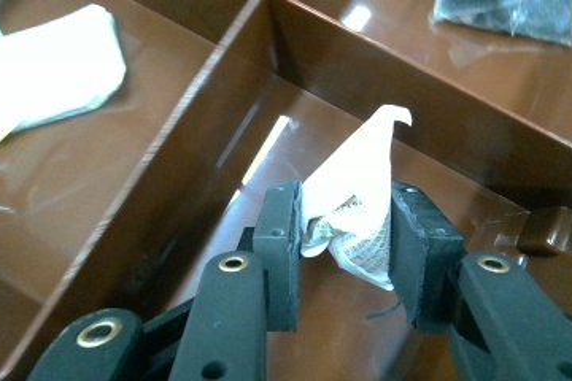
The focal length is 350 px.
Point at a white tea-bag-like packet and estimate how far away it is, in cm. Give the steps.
Pixel: (355, 207)
Endpoints: (302, 187), (389, 197)
Size in the image = sqrt((389 - 302)^2 + (197 - 187)^2) = 88 px
True size: about 2.4 cm
Depth = focal length * true size / size in the image = 350 * 2.4 / 88 = 9.5 cm
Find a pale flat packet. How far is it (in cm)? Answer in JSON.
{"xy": [46, 67], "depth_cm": 13.5}
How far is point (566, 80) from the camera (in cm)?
14.6
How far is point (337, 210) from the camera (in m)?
0.093
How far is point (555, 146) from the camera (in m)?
0.094
